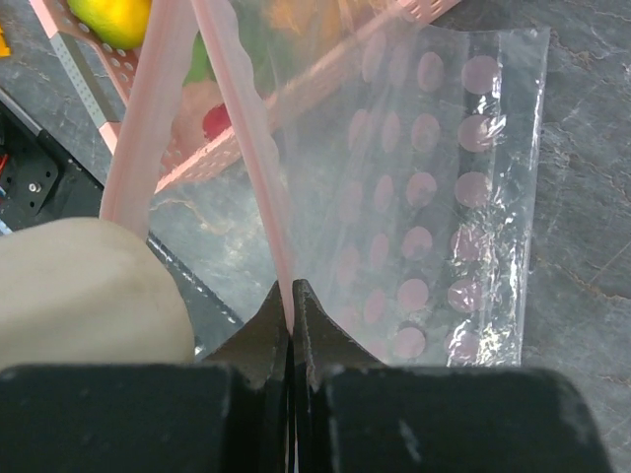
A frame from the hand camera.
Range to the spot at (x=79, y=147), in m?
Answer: 0.414m
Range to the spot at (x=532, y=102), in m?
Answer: 0.299m
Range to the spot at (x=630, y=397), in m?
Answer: 0.305m
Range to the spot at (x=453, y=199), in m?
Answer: 0.317m
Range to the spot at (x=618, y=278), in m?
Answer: 0.298m
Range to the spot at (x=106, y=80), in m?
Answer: 0.349m
